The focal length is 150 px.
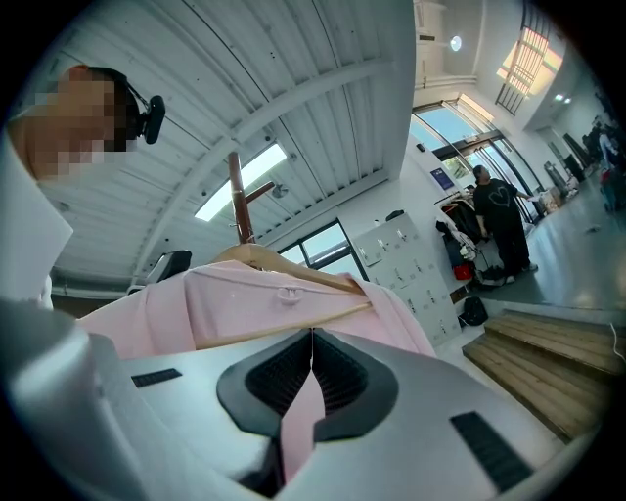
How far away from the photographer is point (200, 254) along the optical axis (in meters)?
2.520

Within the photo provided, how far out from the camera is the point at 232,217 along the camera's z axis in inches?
83.12

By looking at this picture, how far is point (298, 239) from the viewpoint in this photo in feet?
10.280

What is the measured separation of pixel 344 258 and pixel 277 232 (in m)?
1.415

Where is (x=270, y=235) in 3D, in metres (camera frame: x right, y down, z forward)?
(-0.859, -0.398, 2.936)

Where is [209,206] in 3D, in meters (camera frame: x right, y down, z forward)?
(-1.077, -0.503, 1.337)

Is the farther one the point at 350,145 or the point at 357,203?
the point at 357,203

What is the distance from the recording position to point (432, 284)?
1.566 m

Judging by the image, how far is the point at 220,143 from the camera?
1.043m

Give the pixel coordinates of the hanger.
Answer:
(293, 269)

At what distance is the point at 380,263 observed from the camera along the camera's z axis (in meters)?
1.842

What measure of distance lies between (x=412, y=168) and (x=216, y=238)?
377.4 cm

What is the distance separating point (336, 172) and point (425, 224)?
1.651 metres

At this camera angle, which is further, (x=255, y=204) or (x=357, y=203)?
(x=357, y=203)

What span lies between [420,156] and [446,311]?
9.045 ft

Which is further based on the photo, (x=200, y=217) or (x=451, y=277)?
(x=451, y=277)

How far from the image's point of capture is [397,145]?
1644mm

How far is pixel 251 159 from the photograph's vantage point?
1.116m

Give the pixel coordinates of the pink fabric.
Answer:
(305, 401)
